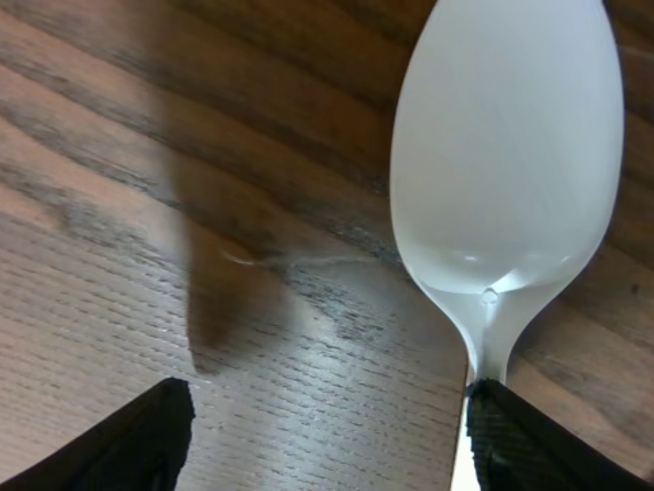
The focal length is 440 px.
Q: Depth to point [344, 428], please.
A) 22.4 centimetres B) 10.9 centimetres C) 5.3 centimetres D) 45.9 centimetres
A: B
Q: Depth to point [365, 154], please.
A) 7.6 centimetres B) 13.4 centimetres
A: A
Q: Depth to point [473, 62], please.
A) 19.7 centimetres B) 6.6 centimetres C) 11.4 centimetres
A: B
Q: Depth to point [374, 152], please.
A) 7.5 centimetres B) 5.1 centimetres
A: A
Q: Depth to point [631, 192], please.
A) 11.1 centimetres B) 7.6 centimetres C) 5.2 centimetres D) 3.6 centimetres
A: B
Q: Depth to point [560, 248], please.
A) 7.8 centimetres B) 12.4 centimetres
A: A
